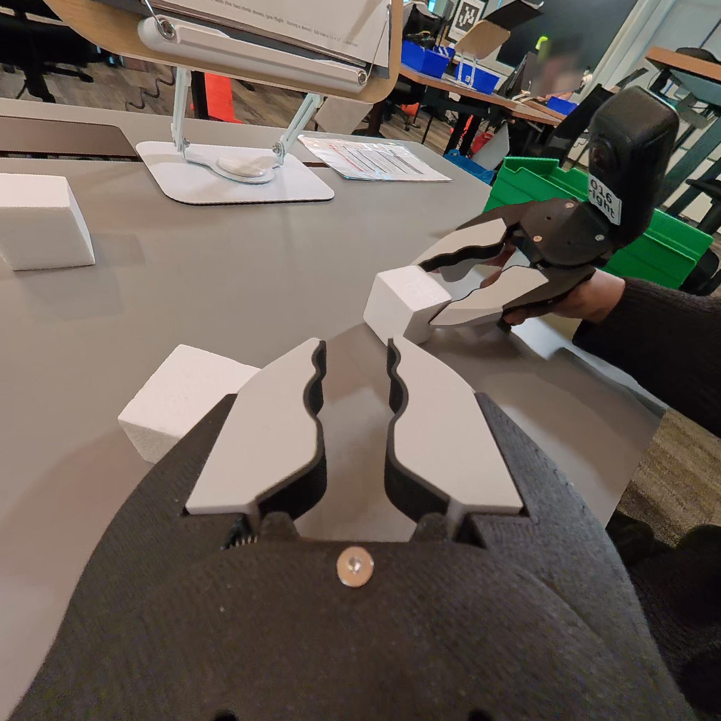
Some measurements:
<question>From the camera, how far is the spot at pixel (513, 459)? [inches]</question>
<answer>About 2.9 in.</answer>
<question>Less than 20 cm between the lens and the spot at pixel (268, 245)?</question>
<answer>no</answer>
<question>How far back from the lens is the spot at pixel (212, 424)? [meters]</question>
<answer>0.082 m.</answer>
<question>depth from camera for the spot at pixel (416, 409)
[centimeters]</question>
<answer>The spot at pixel (416, 409) sits about 8.7 cm away.</answer>
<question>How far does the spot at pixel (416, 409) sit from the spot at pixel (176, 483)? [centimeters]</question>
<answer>Roughly 6.2 cm.</answer>
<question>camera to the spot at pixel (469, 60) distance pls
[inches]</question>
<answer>Approximately 85.3 in.</answer>
